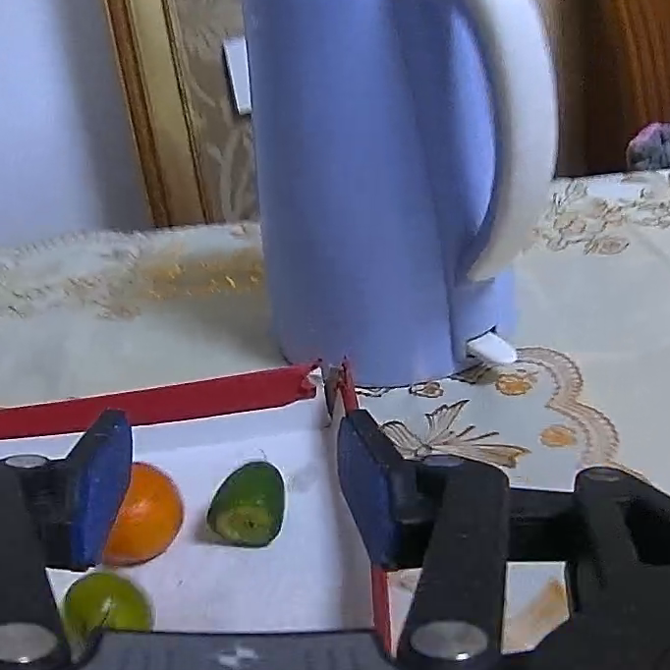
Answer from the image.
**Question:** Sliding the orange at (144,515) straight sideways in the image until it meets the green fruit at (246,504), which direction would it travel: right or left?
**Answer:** Right

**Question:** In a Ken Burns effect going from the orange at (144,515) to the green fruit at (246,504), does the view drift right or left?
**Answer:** Right

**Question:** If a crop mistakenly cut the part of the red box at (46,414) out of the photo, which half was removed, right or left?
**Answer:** Left

